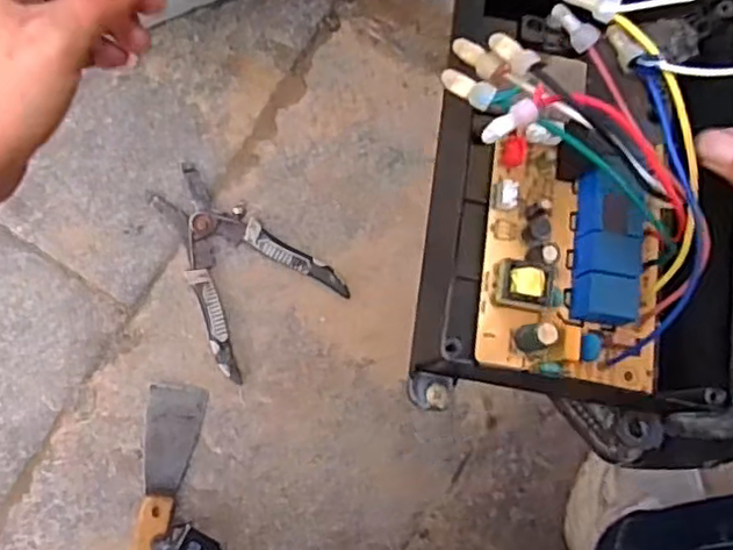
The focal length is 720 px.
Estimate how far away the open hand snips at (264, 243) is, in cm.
58.2
